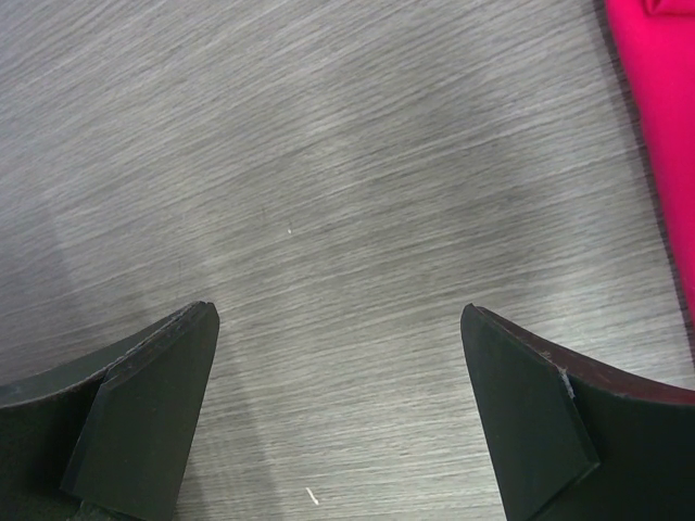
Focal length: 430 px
Q1. From the tips of the fingers, how far forward along the approach axis is the pink cloth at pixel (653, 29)?
a: 16 centimetres
b: 5 centimetres
c: 9 centimetres
A1. c

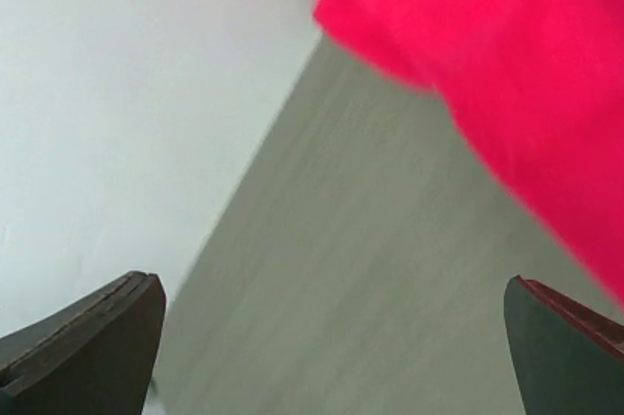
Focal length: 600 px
Q2. From the tips of the fingers, how far forward along the approach axis is the pink-red cloth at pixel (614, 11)?
a: 29 centimetres
b: 17 centimetres
A2. b

